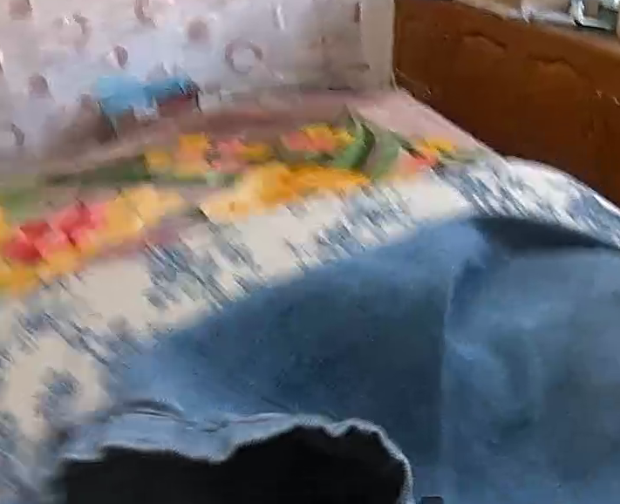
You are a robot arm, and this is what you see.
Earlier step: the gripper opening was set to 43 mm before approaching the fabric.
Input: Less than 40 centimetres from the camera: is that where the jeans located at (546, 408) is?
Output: Yes
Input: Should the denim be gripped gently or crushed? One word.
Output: Gently
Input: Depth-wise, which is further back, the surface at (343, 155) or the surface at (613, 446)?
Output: surface at (343, 155)
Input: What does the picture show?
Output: A blurry view of blue denim clothing lying on a bed-like surface with floral and blue-and-white patterned fabric, beside a patterned wall and brown wooden furniture.
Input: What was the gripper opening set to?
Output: 43 mm
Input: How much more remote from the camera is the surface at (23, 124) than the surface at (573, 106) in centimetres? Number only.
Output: 35
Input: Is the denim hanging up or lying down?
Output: It is lying down.
